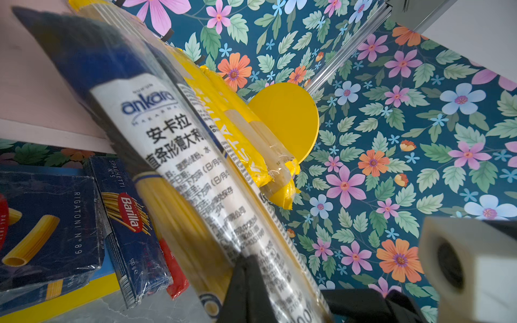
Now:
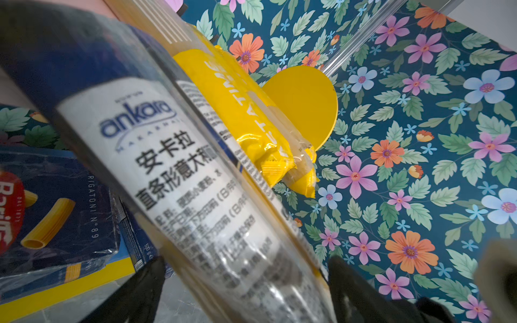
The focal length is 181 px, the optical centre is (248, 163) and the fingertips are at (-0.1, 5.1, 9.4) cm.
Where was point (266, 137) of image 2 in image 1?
[238, 154]
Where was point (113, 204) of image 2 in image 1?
[98, 219]
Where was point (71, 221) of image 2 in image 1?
[55, 238]
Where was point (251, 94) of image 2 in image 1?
[231, 112]
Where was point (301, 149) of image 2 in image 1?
[279, 162]
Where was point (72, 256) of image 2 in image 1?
[54, 272]
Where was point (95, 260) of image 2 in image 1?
[78, 276]
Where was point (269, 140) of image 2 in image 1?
[241, 157]
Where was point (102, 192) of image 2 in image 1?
[87, 208]
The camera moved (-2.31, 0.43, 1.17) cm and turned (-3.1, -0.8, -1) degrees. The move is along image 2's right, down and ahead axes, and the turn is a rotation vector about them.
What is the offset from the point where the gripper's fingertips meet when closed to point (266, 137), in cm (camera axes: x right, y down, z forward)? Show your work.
Same point in image 1: (238, 154)
Lens distortion: small
Without the rotation = (238, 154) rotated by (3.1, 0.8, 1) degrees = (241, 144)
Shift in x = 241 - 266 = -25 px
Pixels from centre = 241 - 248 = -7 px
Depth = (focal length * move right - pixels from centre * move ahead) / shift = (181 * (-2.31) - (-7) * 1.17) / (-25) = (-418.11 - (-8.19)) / (-25) = -409.92 / (-25) = 16.4 cm
Right of the camera ~ 1.7 cm
Down from the camera ~ -2.2 cm
From the fingertips = (right, down, depth) - fingertips = (1.7, -2.2, 16.4) - (-0.1, 5.1, 9.4) = (1.8, -7.3, 7.0) cm
Is that point where the fingertips would close? no
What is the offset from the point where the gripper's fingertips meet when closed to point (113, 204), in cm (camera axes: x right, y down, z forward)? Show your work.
Same point in image 1: (98, 219)
Lens distortion: small
Without the rotation = (98, 219) rotated by (3.1, 0.8, 1) degrees = (104, 205)
Shift in x = 104 - 113 = -9 px, too small to triangulate
Depth ~ 26.0 cm
Right of the camera ~ -19.4 cm
Down from the camera ~ 5.5 cm
From the fingertips = (right, down, depth) - fingertips = (-19.4, 5.5, 26.0) - (-0.1, 5.1, 9.4) = (-19.3, 0.4, 16.6) cm
Is that point where the fingertips would close? no
